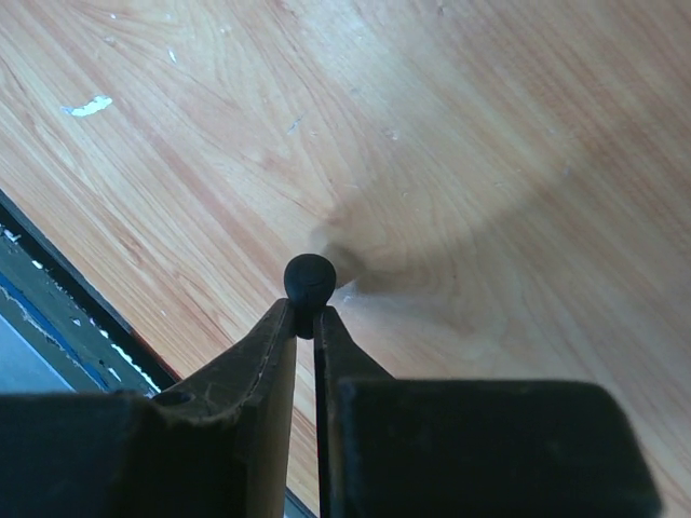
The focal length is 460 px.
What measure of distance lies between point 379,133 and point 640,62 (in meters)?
0.06

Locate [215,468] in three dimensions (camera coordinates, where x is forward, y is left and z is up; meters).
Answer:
(0.053, 0.015, -0.024)

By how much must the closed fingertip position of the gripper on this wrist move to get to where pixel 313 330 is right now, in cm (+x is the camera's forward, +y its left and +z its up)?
(-2.0, -0.4, -0.3)

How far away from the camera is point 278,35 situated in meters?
0.12

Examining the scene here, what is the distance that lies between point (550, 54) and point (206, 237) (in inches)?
5.12

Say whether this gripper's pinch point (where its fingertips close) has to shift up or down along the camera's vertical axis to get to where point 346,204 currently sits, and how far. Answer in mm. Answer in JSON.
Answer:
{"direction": "up", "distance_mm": 33}

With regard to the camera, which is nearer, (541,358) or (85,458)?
(85,458)

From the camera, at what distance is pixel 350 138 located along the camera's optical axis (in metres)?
0.12

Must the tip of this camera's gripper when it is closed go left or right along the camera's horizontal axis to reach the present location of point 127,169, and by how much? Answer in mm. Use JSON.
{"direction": "left", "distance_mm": 73}

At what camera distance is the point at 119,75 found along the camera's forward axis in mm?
153

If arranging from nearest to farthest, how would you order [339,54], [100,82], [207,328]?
[339,54], [100,82], [207,328]

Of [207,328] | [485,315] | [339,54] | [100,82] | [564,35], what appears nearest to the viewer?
[564,35]

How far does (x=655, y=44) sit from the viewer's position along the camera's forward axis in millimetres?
84

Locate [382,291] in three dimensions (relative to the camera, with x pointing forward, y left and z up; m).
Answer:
(0.147, -0.012, -0.010)

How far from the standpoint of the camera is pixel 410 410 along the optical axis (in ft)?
0.11

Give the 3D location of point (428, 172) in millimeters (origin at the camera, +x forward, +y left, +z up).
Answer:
(118, -21, 22)

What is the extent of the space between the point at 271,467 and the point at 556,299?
0.08 metres

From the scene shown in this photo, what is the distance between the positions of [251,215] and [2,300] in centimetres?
28.3

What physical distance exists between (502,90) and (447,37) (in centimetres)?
1.6

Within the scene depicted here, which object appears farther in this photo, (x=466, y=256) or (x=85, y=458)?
(x=466, y=256)

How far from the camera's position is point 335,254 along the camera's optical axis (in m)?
0.15

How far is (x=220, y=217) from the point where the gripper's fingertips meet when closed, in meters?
0.05

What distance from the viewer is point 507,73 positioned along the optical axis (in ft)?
0.32

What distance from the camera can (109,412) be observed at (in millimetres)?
32

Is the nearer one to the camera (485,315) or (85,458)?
(85,458)

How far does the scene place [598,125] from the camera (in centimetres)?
9.5
